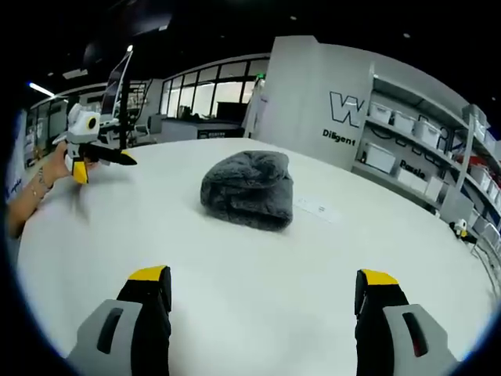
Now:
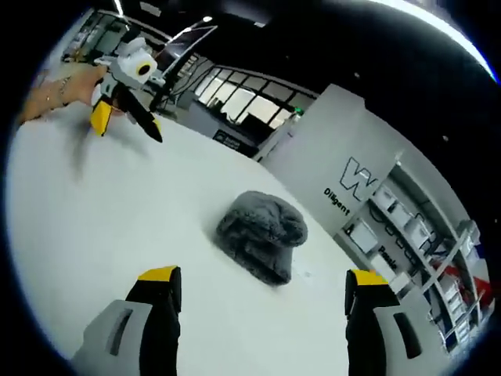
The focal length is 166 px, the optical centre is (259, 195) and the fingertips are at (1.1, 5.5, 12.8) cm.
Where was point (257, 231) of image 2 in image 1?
[233, 183]
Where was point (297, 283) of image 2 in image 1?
[307, 219]
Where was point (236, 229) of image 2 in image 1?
[218, 193]
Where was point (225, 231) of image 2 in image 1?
[208, 199]
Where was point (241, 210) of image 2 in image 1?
[209, 173]
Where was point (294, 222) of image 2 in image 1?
[264, 158]
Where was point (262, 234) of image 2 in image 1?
[238, 184]
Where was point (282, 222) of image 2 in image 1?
[253, 165]
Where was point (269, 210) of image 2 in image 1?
[238, 161]
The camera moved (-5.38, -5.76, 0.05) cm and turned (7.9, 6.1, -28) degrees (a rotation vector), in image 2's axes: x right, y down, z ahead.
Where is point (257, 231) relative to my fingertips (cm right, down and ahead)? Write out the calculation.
Match in image 1: (233, 183)
Lens distortion: small
With the camera's turn undone = (233, 183) rotated by (-7.9, -6.1, 28) degrees = (219, 190)
Shift in y = 190 - 231 = -41 px
Pixels from centre = 190 - 195 = -5 px
Depth = (focal length * move down - pixels from centre * move ahead) / shift = (166 * (-5.76) - (-5) * 0.05) / (-41) = (-956.16 - (-0.25)) / (-41) = -955.91 / (-41) = 23.3 cm
Right of the camera = (x - centre x) * depth / focal length = (257 - 259) * 23.3 / 166 = -0.3 cm
Down from the camera = (y - centre y) * depth / focal length = (231 - 195) * 23.3 / 166 = 5.1 cm
Offset = (right, down, depth) - fingertips = (-0.3, 5.1, 23.3) - (1.1, 5.5, 12.8) = (-1.4, -0.4, 10.5) cm
Would closing now pinch that exact spot? no
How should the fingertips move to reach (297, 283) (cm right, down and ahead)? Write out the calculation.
Match in image 1: (307, 219)
Lens distortion: too large to triangulate
Depth: about 28.6 cm
Right of the camera: about 7.4 cm
Down from the camera: about 17.2 cm
Offset = (right, down, depth) - fingertips = (7.4, 17.2, 28.6) - (1.1, 5.5, 12.8) = (6.3, 11.7, 15.8) cm
Would closing now pinch that exact spot? no
